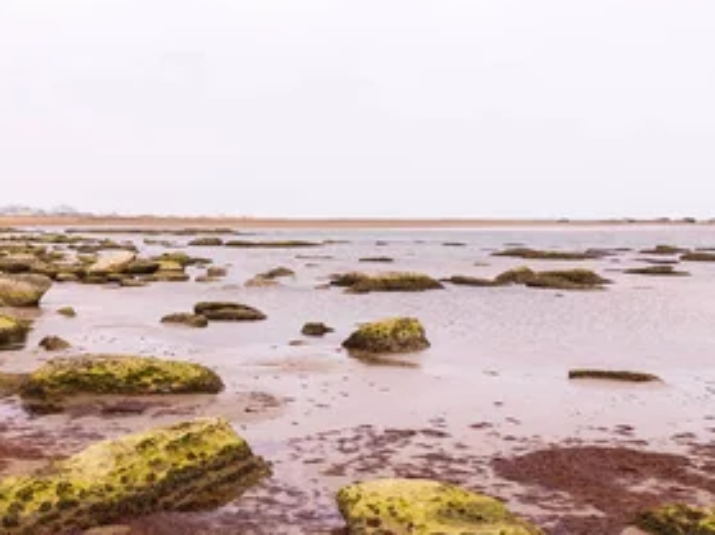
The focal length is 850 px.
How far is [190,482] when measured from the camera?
8.90 metres

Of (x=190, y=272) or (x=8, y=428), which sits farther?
(x=190, y=272)

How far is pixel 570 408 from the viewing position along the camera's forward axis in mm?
14991

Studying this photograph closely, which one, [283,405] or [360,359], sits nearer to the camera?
[283,405]

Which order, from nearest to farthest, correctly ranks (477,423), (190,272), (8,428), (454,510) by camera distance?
(454,510)
(8,428)
(477,423)
(190,272)

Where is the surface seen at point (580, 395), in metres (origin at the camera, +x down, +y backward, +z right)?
(2.35, -16.13, 3.92)

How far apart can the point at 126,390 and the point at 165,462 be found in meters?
5.54

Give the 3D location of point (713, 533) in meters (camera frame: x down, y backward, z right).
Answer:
(2.53, -8.53, 3.29)

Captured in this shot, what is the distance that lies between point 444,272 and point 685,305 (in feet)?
65.8

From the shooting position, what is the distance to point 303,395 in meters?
15.0

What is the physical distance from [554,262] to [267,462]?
187 ft

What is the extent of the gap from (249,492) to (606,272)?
48.2m

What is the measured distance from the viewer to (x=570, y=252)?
80549mm

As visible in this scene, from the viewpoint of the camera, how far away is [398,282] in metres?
39.5

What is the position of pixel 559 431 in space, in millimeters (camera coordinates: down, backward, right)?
(2477, -13258, 2955)

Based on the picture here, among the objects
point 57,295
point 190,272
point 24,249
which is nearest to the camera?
point 57,295

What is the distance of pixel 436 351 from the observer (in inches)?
818

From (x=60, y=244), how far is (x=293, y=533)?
66790mm

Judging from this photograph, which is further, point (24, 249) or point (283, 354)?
point (24, 249)

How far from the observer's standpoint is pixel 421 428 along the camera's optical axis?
13015mm

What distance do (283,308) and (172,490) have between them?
21.4 m

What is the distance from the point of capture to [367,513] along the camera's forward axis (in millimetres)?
8123

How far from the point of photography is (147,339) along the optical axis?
21.2m
